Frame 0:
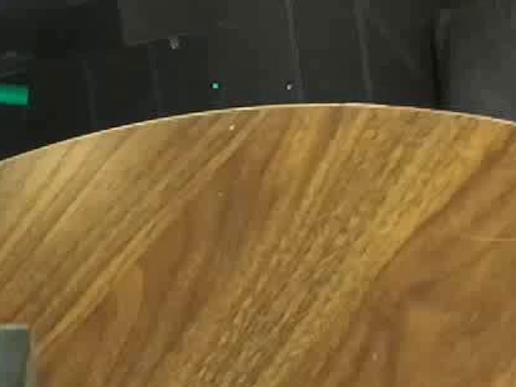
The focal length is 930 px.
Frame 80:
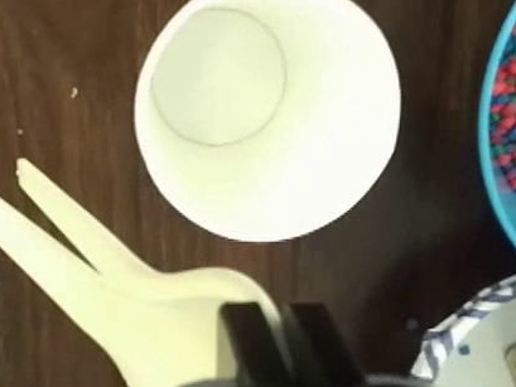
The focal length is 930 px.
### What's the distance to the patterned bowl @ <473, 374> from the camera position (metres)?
Somewhere near 0.48 m.

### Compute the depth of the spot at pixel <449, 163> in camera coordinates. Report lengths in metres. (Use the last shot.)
About 0.46 m.

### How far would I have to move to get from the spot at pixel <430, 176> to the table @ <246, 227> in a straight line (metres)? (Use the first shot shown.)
My estimate is 0.08 m.

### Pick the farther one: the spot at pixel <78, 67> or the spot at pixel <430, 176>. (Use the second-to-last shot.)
That's the spot at pixel <78, 67>.

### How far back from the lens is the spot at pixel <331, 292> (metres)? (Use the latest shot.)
Around 0.46 m.

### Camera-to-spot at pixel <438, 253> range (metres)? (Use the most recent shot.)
Somewhere near 0.47 m.

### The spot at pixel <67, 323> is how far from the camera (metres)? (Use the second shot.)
It's 0.44 m away.

